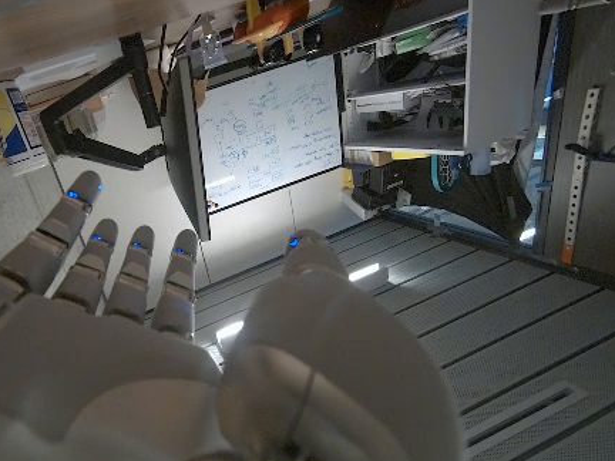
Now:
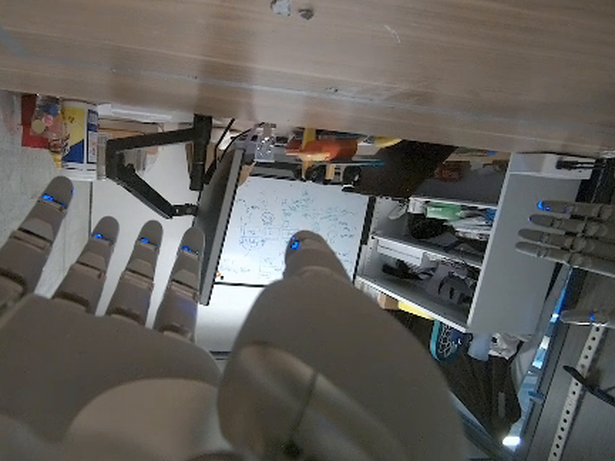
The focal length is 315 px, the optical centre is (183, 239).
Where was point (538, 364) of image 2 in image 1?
[539, 155]
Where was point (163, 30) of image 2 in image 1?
out of view
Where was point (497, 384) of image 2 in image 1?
[504, 190]
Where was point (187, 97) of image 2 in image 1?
[102, 15]
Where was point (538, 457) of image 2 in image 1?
[555, 239]
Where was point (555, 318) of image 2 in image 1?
[548, 101]
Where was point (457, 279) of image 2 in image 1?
[444, 105]
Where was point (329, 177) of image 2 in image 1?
[289, 50]
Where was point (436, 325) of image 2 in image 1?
[433, 159]
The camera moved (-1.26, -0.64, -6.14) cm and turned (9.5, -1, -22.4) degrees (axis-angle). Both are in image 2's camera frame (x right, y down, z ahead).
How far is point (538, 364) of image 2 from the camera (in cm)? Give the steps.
Same point in image 1: (539, 155)
Lens distortion: small, but non-square pixels can throw off triangulation
Estimated depth ≈ 178.0 cm
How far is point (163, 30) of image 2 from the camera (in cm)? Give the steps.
Same point in image 1: out of view, so can't triangulate
Estimated depth ≈ 30.4 cm
